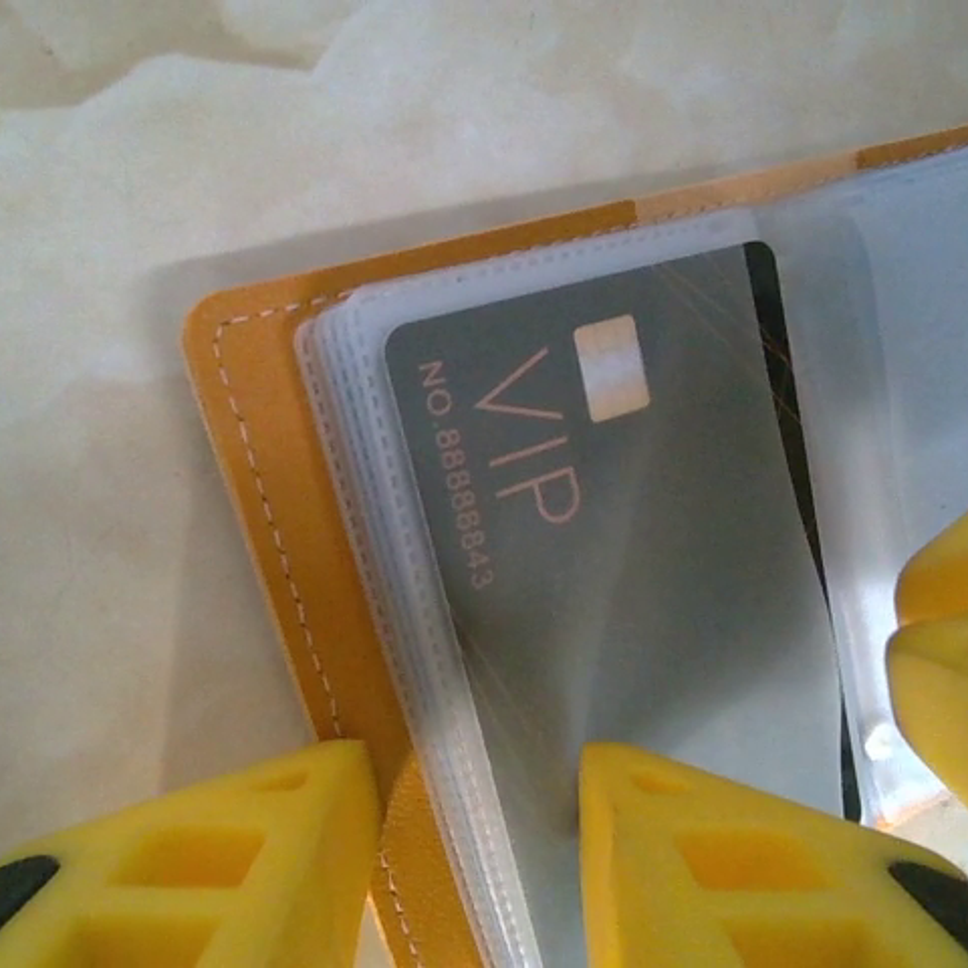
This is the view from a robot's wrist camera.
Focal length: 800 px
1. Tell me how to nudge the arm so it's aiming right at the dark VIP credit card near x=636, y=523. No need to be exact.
right by 1 inch, up by 1 inch
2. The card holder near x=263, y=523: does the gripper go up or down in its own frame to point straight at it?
up
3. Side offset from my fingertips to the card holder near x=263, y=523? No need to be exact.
left by 1 inch
